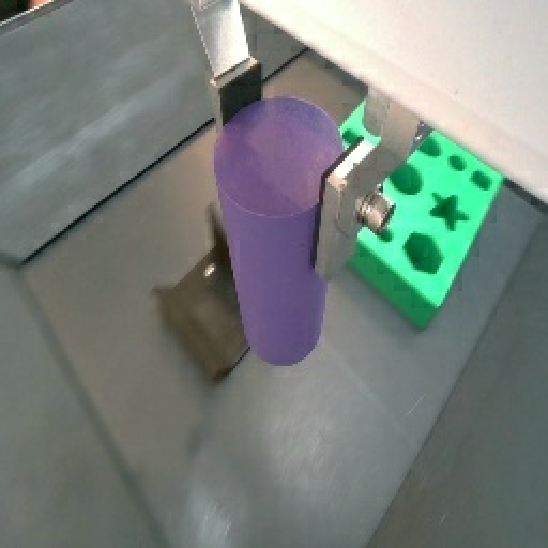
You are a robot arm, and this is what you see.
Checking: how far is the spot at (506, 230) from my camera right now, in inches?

Approximately 20.5 in.

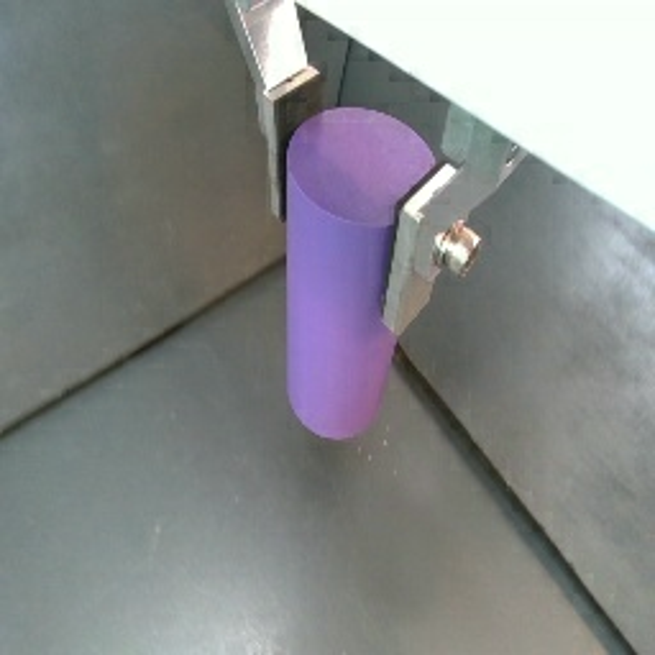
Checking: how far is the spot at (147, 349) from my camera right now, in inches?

Approximately 10.8 in.

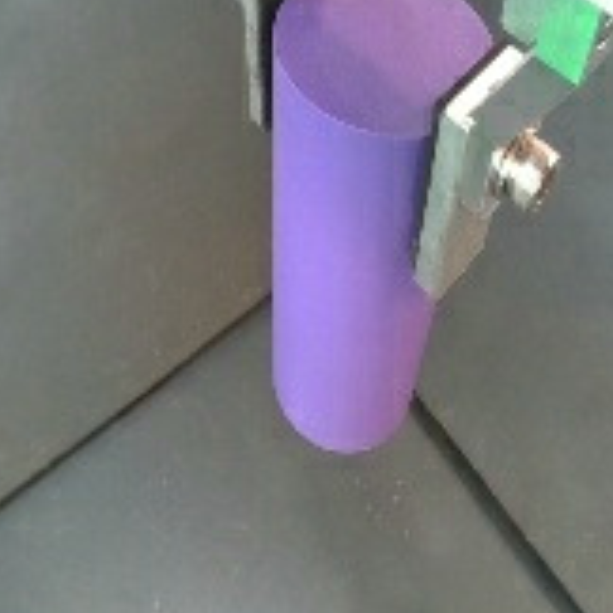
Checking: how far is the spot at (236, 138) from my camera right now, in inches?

Approximately 15.0 in.

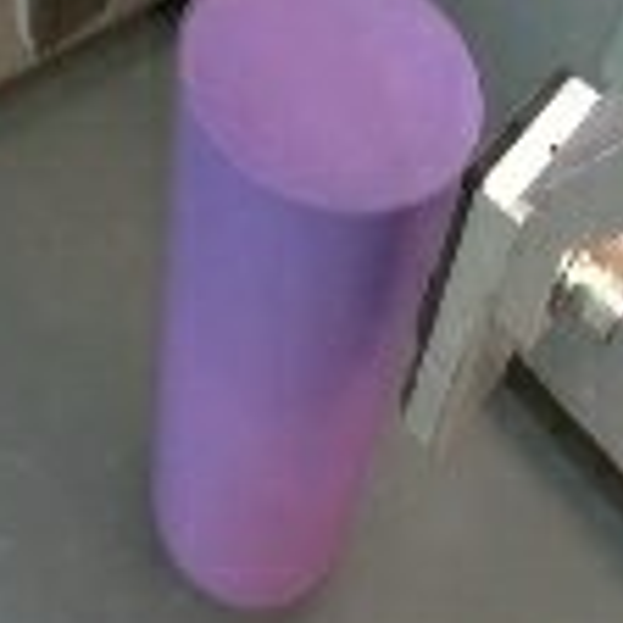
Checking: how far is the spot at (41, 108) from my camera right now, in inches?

Approximately 10.8 in.

